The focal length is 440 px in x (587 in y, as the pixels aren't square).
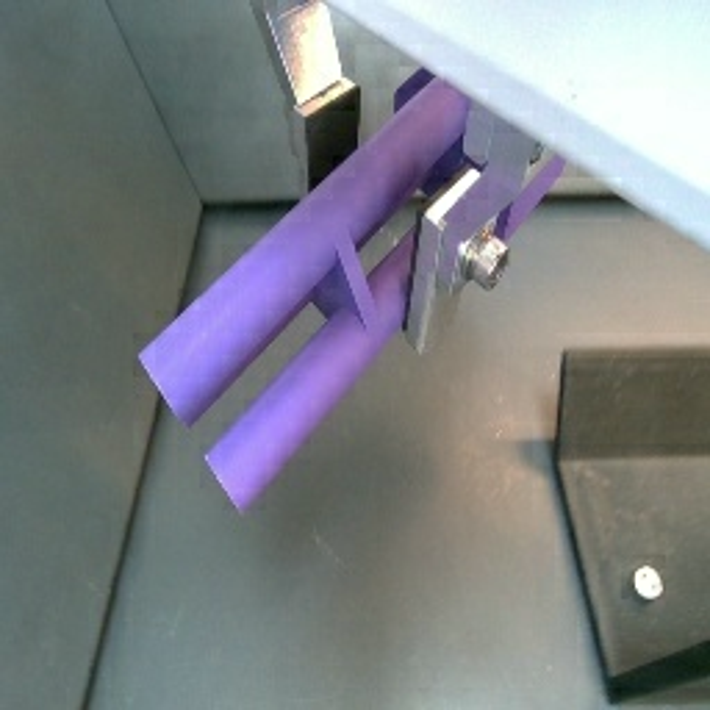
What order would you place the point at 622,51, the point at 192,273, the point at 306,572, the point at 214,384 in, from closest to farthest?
the point at 622,51, the point at 214,384, the point at 306,572, the point at 192,273

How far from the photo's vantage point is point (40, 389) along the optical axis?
0.186 metres

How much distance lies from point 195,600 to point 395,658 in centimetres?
8.9

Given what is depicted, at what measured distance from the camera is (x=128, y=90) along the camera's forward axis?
274 mm

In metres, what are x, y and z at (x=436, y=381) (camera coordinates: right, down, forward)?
(0.050, 0.010, 0.240)

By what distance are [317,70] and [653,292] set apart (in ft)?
0.780

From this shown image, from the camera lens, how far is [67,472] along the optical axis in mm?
186

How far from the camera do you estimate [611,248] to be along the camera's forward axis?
0.931ft

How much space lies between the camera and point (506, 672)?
0.176 metres

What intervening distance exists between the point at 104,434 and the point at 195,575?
66mm

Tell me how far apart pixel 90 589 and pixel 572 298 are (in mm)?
279

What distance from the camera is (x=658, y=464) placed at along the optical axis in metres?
0.207

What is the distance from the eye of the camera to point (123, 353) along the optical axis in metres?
0.221

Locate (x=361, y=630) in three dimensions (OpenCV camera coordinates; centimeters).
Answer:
(0.7, 8.7, 18.4)

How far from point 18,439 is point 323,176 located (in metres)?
0.147

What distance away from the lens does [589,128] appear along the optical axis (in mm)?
60

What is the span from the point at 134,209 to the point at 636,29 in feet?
0.832

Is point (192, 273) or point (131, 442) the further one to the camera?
point (192, 273)

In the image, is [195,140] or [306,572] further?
[195,140]

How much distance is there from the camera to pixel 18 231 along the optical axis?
197 mm

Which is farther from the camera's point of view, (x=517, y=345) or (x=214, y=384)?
(x=517, y=345)

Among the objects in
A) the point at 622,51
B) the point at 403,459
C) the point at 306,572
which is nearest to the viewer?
the point at 622,51

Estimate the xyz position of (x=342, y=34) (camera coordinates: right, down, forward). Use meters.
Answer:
(-0.003, -0.159, 0.284)
